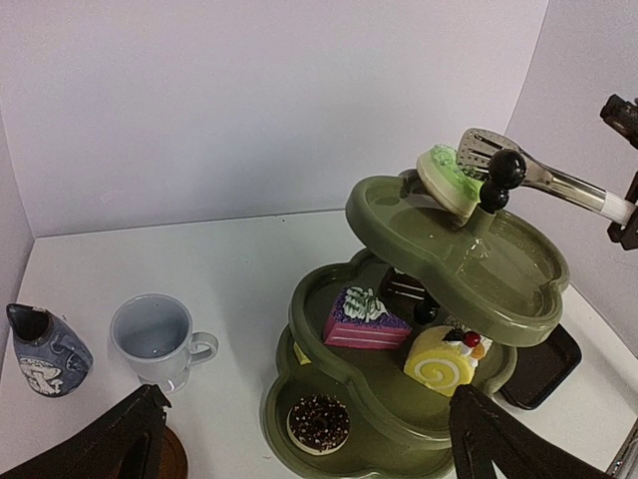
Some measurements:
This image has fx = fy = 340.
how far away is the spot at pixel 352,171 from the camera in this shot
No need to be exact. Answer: 71 cm
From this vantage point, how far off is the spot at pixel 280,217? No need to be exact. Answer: 67 cm
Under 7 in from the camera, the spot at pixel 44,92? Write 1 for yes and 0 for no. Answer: 0
